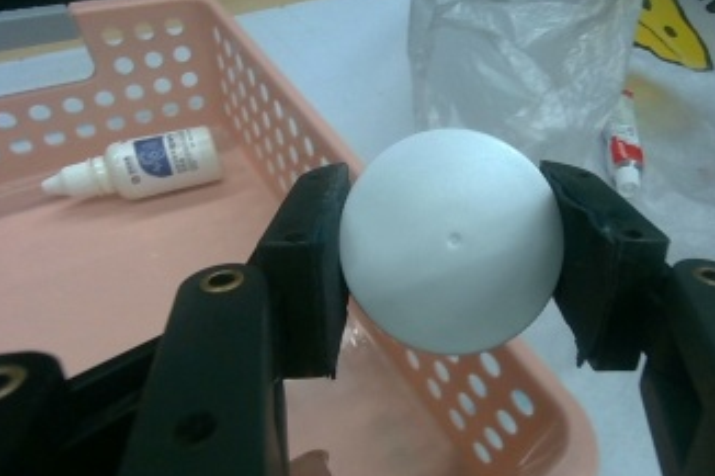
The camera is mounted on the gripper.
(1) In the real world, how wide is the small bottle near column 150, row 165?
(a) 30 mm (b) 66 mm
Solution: (a)
